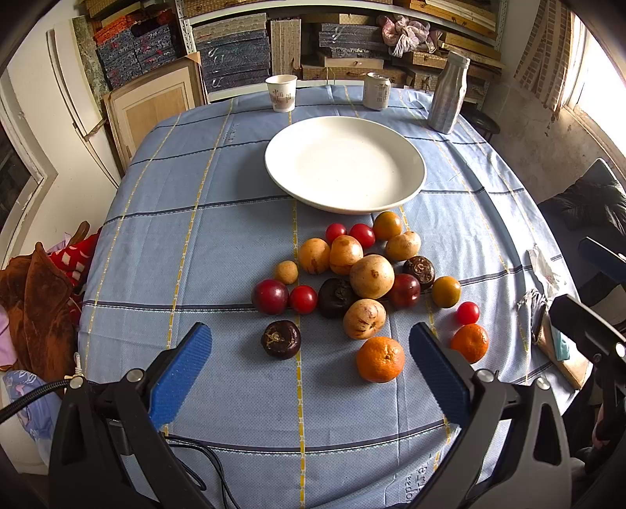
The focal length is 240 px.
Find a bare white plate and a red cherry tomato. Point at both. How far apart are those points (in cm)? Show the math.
Bare white plate: at (342, 165), depth ~ 37.2 cm
Red cherry tomato: at (362, 232), depth ~ 28.0 cm
Difference in the image plane ~ 12.2 cm
Depth difference = 37.2 - 28.0 = 9.2 cm
Total distance = sqrt(difference in the image plane**2 + depth difference**2) = sqrt(12.2**2 + 9.2**2) = 15.3 cm
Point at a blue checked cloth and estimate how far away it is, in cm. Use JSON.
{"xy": [198, 225], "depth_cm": 32.7}
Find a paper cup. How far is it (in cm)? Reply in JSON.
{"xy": [281, 85], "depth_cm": 42.5}
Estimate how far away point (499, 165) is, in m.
0.390
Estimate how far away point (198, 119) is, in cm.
50.7
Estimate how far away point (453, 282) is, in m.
0.240
